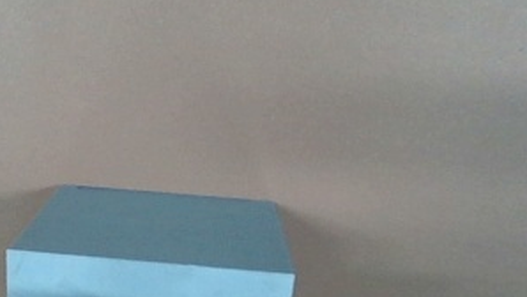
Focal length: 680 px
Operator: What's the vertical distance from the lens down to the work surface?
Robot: 27.1 centimeters.
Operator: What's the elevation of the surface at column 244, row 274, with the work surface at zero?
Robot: 7.6 centimeters.
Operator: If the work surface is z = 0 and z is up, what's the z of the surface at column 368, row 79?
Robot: 0.0 centimeters.
